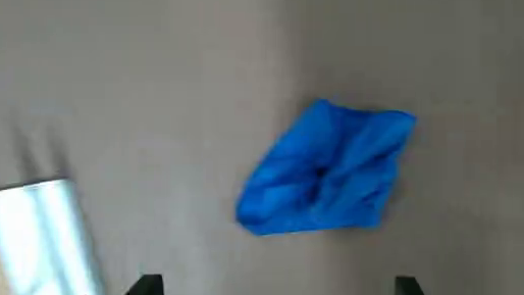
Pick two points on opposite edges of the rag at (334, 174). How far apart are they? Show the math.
Physical size ≈ 14.4 cm
Edges: (267, 152), (390, 193)
Apparent size = √((390 − 267)² + (193 − 152)²) = 130 px
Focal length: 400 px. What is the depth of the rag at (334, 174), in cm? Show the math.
Depth = focal length × physical size / apparent size = 400 × 14.4 / 130 = 44.3 cm
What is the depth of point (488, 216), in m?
0.46
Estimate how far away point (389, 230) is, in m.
0.46
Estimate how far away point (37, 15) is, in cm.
40.4
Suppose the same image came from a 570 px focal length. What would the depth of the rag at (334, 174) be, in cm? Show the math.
Depth = focal length × physical size / apparent size = 570 × 14.4 / 130 = 63.1 cm
